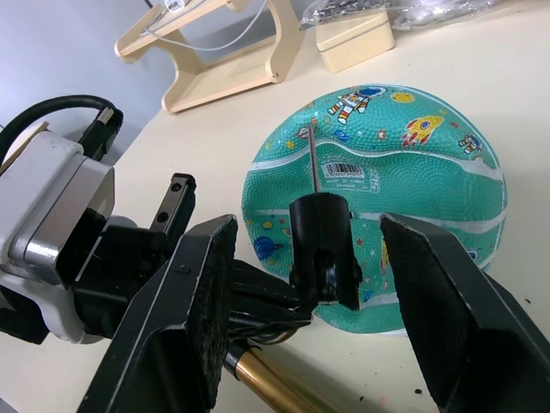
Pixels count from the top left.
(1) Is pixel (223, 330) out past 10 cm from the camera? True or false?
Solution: false
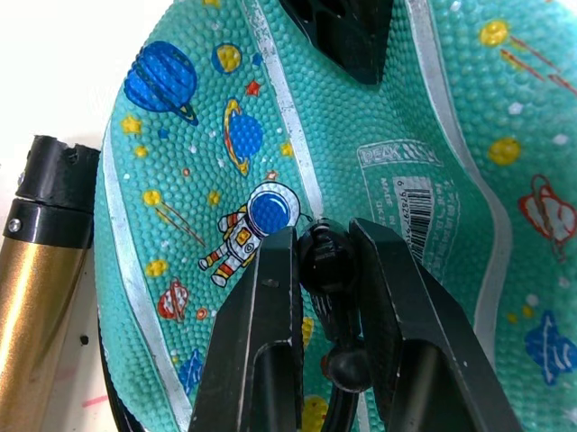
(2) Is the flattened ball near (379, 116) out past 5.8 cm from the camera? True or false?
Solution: true
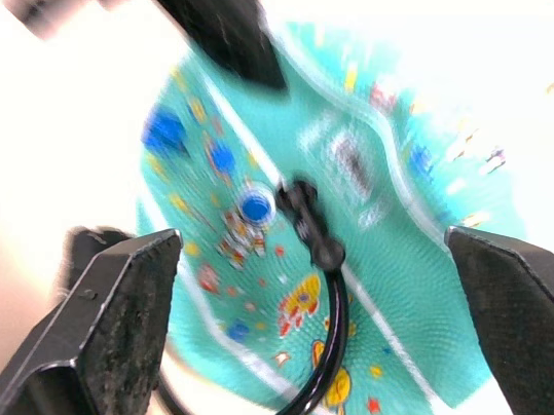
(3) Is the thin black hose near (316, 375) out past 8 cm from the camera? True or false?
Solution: true
